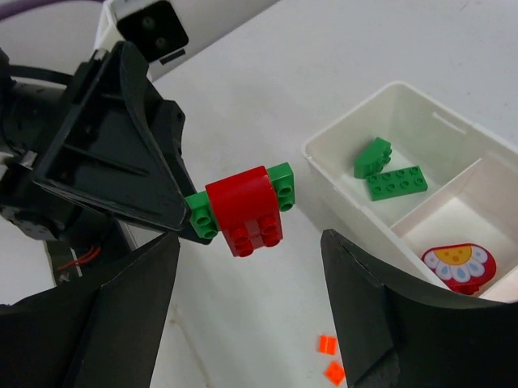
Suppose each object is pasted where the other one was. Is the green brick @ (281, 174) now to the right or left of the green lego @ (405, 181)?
Right
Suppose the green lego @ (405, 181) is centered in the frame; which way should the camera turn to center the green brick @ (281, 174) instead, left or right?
Left
